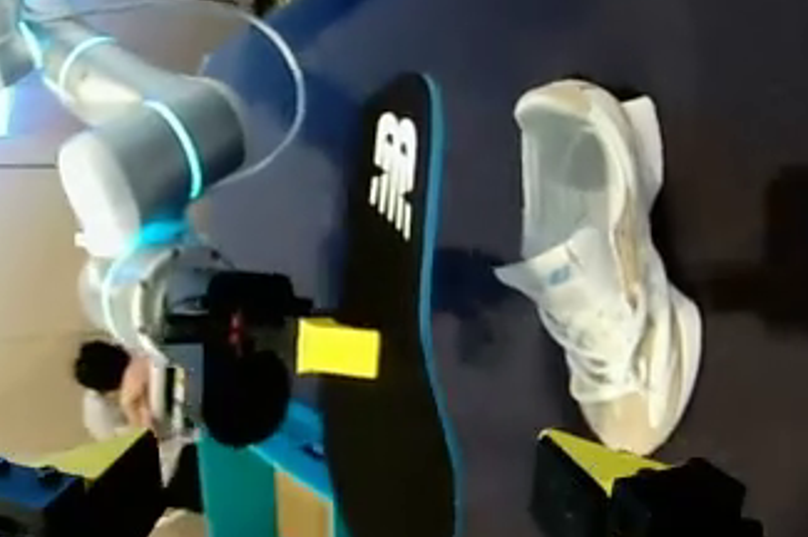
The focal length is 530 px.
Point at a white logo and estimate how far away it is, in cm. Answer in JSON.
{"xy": [394, 135], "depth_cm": 24.2}
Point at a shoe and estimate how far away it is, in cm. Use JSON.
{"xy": [592, 277], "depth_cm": 28.8}
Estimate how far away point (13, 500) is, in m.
0.061
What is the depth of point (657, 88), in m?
0.358
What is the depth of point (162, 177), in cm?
41.6
